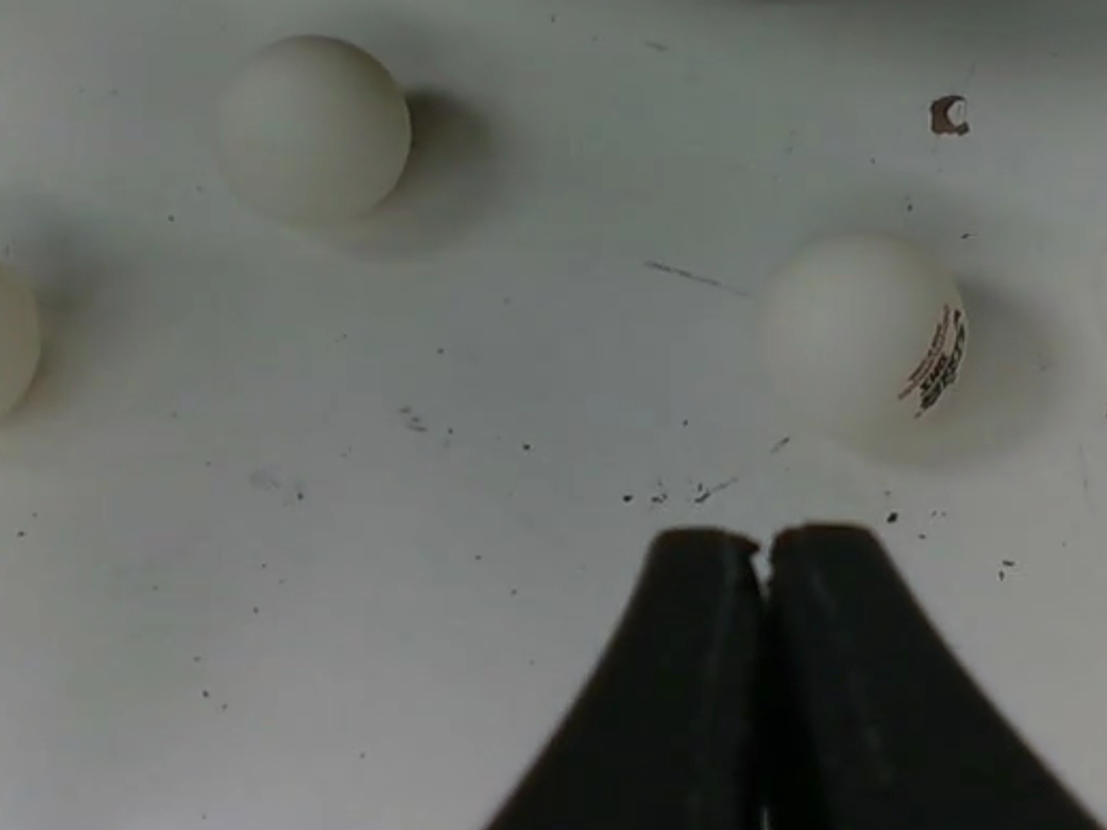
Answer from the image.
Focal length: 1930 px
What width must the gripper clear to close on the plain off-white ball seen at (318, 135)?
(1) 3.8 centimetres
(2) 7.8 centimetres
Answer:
(1) 3.8 centimetres
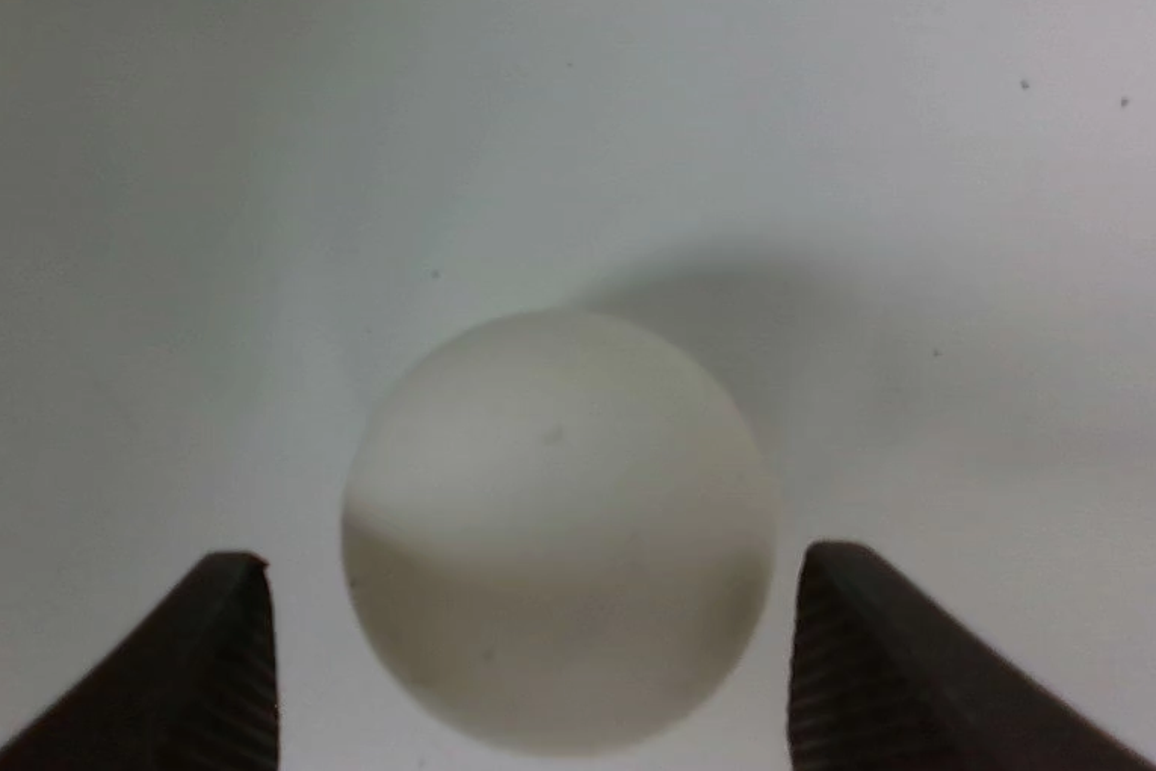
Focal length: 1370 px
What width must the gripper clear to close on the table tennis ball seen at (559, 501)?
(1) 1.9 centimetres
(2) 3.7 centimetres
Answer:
(2) 3.7 centimetres
